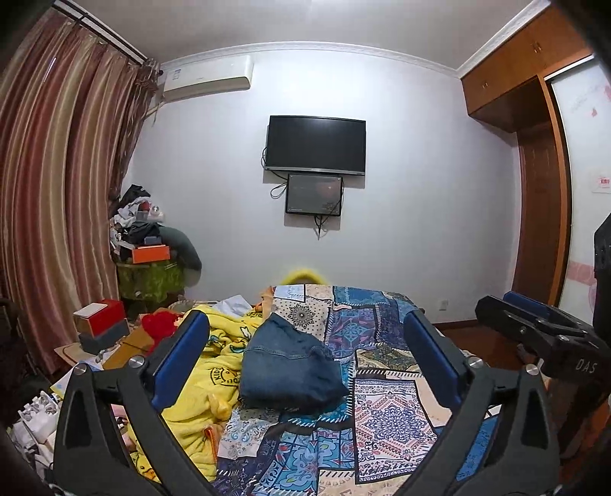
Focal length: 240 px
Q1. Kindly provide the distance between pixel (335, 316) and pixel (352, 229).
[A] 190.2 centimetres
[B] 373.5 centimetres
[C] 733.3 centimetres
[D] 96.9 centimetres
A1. D

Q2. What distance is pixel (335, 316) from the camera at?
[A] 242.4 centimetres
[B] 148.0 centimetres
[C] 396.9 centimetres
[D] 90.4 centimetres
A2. D

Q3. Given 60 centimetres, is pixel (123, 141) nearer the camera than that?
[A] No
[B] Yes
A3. A

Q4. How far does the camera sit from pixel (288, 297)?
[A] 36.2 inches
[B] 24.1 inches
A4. A

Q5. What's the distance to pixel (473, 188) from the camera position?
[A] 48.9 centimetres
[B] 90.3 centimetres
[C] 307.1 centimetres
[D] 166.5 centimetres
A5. D

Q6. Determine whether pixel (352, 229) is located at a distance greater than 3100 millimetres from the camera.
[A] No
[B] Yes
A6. A

